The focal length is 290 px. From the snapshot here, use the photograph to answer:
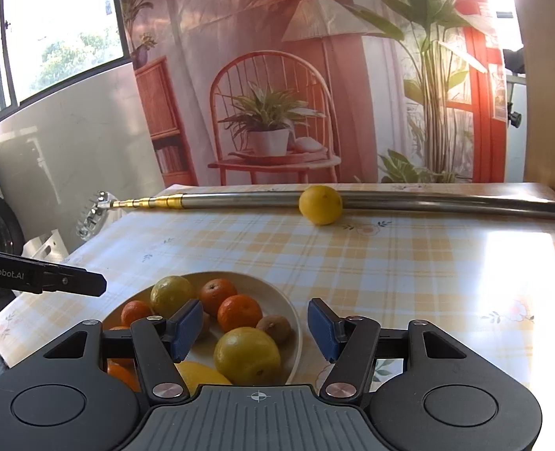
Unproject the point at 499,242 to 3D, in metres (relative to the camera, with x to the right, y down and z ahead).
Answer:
(0.285, 0.018, 0.296)

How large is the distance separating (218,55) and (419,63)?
0.59 metres

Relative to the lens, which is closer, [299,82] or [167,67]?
[299,82]

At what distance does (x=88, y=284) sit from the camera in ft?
0.62

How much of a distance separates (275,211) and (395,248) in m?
0.21

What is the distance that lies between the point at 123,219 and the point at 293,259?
0.43m

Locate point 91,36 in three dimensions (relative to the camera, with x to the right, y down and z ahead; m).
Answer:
(-0.983, -1.048, 1.113)

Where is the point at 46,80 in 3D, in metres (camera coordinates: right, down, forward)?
(-1.228, -0.809, 1.079)

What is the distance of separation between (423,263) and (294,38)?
69.8cm

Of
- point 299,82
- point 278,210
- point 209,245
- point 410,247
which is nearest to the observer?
point 410,247

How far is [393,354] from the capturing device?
8.6cm

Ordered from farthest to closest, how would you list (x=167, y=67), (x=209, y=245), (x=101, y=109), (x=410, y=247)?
(x=101, y=109) → (x=167, y=67) → (x=209, y=245) → (x=410, y=247)

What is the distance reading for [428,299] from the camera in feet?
0.82

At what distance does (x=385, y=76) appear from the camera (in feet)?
2.19

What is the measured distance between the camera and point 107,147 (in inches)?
47.90

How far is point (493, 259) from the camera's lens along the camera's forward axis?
27.1cm

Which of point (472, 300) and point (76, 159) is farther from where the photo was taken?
point (76, 159)

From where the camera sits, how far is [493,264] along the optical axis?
26.5 centimetres

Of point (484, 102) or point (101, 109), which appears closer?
point (484, 102)

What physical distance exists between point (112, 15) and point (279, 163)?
1.29 m

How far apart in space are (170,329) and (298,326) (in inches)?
5.54

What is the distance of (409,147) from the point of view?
2.414ft

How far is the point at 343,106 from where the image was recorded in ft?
2.49
